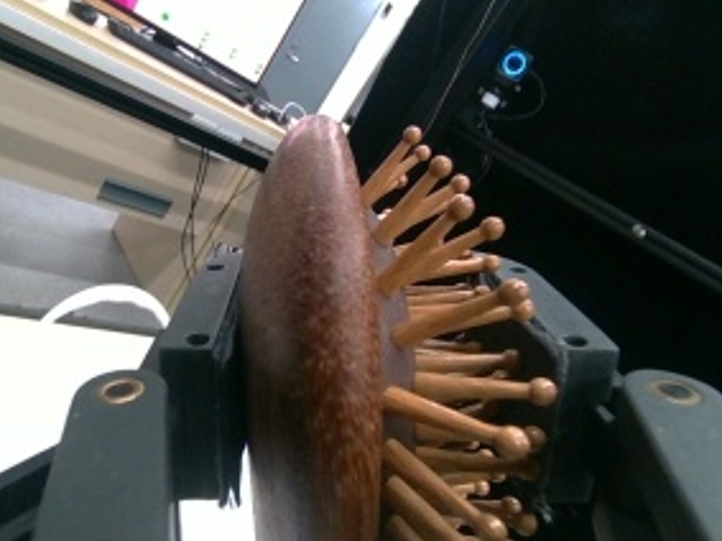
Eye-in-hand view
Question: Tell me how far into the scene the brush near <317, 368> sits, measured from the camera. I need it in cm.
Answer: 6.8 cm.

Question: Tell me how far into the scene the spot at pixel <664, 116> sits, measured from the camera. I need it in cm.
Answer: 126.8 cm.

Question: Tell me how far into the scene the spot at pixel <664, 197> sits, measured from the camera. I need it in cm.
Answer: 123.4 cm.

